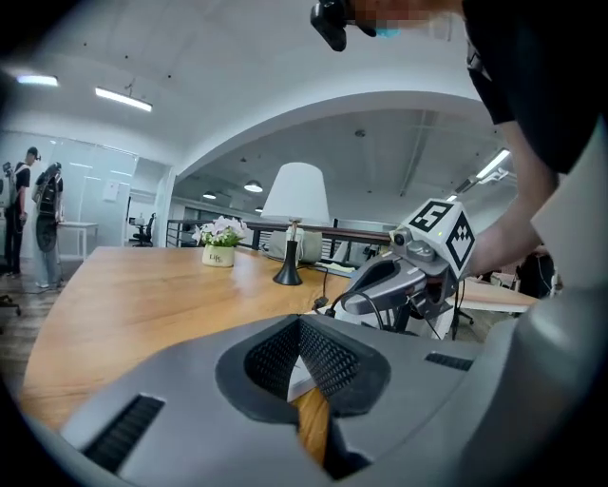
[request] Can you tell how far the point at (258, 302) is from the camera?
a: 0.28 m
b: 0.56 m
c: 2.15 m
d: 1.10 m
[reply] a
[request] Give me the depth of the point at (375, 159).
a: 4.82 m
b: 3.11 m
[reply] b
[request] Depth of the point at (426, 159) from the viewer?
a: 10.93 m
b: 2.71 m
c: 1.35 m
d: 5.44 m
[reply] b
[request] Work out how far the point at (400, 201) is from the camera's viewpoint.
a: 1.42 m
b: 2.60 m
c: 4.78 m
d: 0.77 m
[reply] c
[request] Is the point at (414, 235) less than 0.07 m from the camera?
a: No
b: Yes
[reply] a
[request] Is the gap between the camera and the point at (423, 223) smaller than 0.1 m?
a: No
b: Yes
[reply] a
